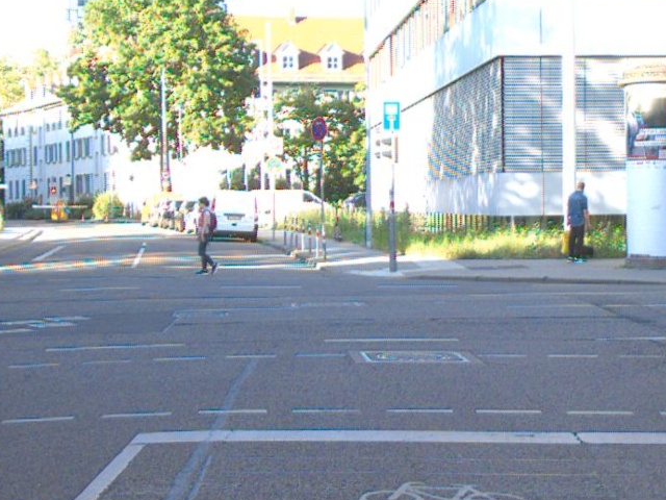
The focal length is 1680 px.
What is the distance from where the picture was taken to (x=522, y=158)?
4685 cm

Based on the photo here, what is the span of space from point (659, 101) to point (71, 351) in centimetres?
2062

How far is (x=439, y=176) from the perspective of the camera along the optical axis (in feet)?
204

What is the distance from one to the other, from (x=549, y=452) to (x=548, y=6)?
37011 mm

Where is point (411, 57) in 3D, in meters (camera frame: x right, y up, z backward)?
(3.37, 7.86, -71.84)

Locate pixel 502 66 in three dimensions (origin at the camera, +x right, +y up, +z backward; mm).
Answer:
(4779, 4963, -47197)

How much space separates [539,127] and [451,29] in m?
12.8

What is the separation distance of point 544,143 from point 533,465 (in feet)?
122

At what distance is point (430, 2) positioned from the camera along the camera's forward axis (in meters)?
64.0

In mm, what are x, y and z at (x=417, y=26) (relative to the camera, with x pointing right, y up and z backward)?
(3501, 8792, -69265)

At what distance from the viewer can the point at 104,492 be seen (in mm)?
9387

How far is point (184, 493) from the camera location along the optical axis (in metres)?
9.04

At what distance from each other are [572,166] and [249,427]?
105 ft

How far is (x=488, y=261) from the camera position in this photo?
129ft

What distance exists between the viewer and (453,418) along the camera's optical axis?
481 inches

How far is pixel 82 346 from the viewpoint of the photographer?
61.2 feet

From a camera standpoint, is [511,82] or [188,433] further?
[511,82]

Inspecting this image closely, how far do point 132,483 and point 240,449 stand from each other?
1.13 m

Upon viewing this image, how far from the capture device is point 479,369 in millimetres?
15485
